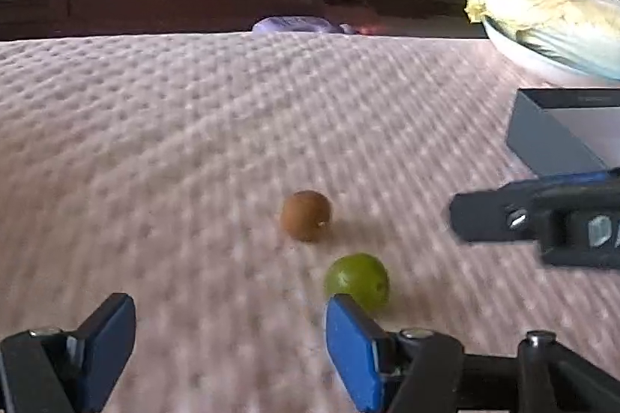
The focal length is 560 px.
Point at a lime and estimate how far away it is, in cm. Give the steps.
Position in the image: (360, 275)
Edge pixels: (329, 267), (389, 292)
Size in pixels = √((389 - 329)² + (292 - 267)²) = 65 px
Actual size ≈ 2.7 cm
Depth = focal length · actual size / size in pixels = 560 · 2.7 / 65 = 23.3 cm
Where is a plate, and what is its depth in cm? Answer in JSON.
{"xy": [547, 69], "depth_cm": 42.9}
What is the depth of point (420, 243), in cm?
26.9
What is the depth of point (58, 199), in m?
0.289
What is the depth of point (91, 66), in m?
0.440
